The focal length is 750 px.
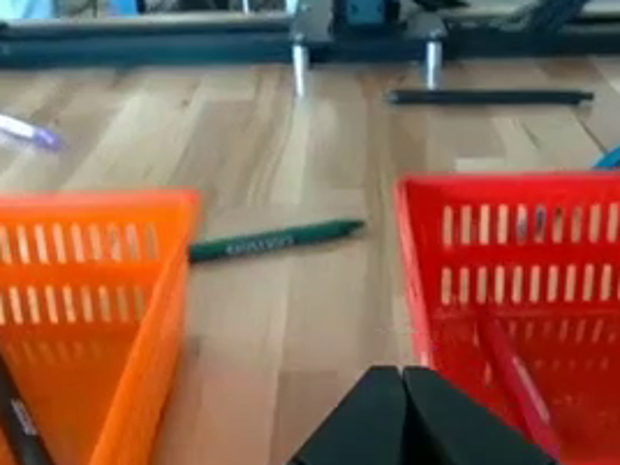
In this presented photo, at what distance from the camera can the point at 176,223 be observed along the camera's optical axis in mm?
272

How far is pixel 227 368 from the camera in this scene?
28.0 cm

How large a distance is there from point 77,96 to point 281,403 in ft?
1.262

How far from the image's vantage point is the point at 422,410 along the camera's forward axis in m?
0.086

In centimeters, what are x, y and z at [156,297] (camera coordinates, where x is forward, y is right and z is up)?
(22.2, -4.5, -1.9)

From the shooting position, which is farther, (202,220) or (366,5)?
(366,5)

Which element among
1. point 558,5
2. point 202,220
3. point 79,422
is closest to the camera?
point 79,422

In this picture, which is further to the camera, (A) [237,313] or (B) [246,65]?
(B) [246,65]

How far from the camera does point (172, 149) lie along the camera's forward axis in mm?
472

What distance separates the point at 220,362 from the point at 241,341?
0.015 meters

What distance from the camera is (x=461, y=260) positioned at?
11.41 inches

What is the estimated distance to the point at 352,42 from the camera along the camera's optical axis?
1.979 ft

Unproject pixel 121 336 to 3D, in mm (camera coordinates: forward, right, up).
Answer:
(293, -73, -41)

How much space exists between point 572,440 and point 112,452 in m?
0.145

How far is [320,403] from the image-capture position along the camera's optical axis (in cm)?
26.0

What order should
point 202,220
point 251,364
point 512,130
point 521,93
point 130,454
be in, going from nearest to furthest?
1. point 130,454
2. point 251,364
3. point 202,220
4. point 512,130
5. point 521,93

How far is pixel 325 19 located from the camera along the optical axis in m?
0.642

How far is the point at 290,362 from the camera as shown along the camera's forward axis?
0.923 feet

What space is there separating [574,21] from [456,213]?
16.10 inches

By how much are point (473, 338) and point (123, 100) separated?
36.1 centimetres

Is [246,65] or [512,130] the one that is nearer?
[512,130]

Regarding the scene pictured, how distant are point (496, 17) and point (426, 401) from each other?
59.2 centimetres

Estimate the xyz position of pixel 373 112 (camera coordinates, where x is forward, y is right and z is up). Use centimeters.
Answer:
(51.5, 4.4, 8.2)
